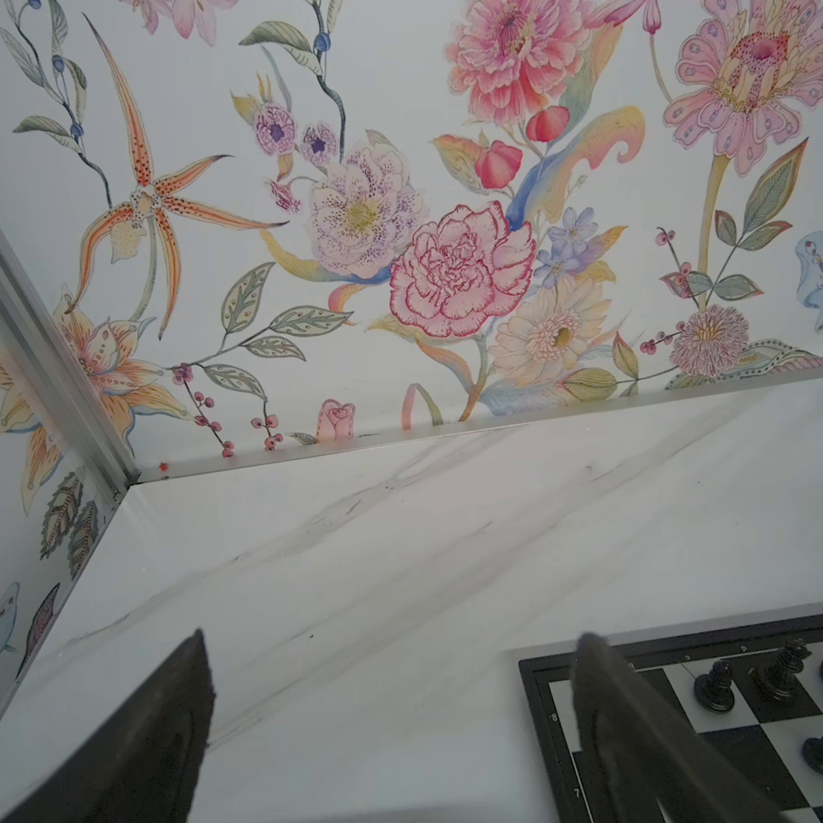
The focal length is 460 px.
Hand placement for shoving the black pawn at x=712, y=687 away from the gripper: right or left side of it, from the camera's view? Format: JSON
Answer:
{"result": "left"}
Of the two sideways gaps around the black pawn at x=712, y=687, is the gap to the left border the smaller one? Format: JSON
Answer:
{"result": "no"}
